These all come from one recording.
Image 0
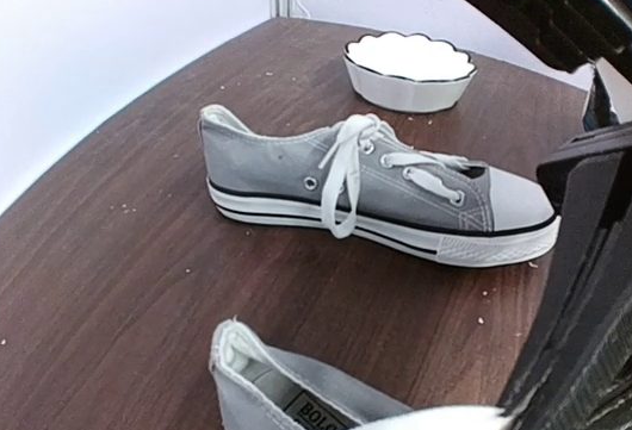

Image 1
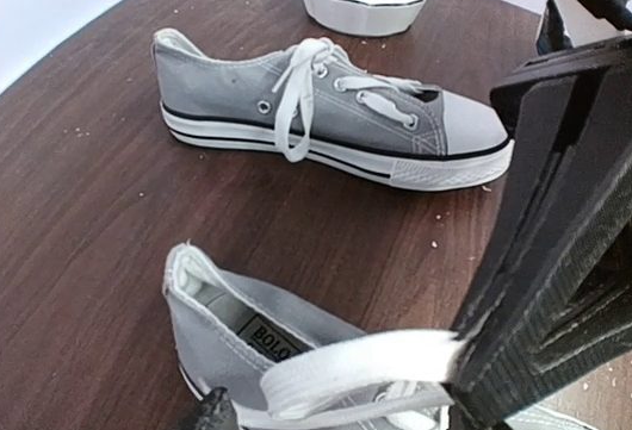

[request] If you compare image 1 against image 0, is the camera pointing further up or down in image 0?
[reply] up
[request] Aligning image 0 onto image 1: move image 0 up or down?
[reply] up
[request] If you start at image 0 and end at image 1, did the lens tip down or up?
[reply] down
